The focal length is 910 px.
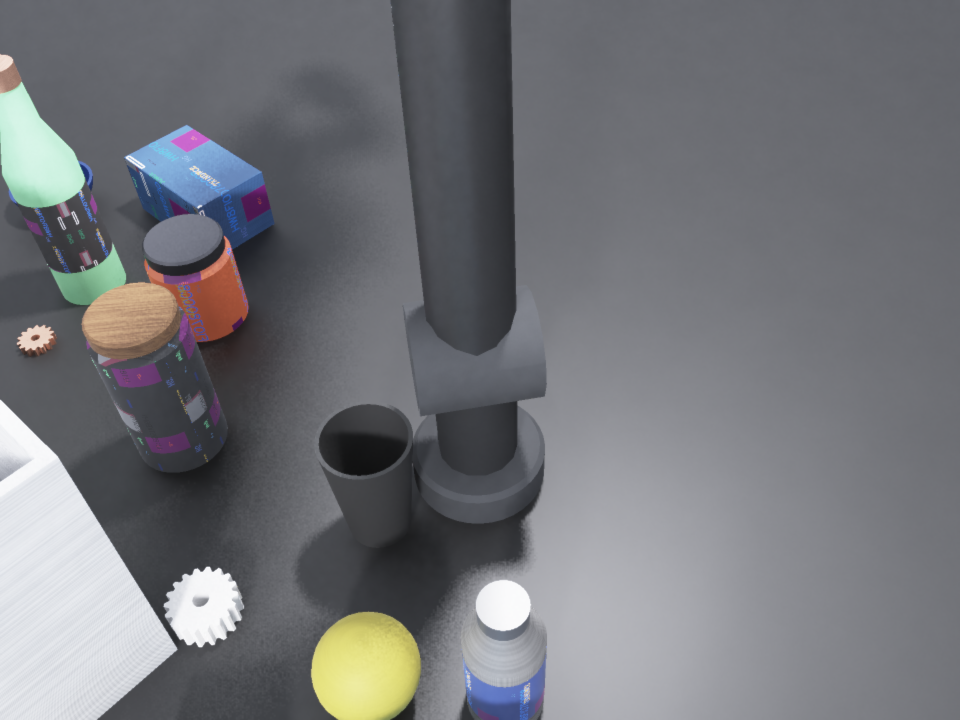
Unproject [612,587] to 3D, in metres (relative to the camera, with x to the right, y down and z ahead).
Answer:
(0.094, 0.161, 0.645)

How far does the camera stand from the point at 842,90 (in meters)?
1.07

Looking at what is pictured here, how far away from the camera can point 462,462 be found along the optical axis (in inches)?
26.07

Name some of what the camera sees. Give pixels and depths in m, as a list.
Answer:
- bottle [504, 655]: 0.508 m

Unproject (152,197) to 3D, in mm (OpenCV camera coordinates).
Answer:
(-329, -163, 916)

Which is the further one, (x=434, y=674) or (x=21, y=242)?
(x=21, y=242)

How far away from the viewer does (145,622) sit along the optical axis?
582 mm

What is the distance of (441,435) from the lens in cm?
65.9

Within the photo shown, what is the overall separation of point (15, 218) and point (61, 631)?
578mm

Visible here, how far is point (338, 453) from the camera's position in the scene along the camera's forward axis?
0.65 meters

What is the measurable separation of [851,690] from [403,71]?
1.553 feet

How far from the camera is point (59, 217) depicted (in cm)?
78.6

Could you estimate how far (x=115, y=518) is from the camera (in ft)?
2.29

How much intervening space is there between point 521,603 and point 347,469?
0.21 meters

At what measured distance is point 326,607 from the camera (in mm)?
641

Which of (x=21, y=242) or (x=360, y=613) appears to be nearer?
(x=360, y=613)

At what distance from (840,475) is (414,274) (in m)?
0.42

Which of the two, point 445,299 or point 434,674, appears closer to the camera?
point 445,299
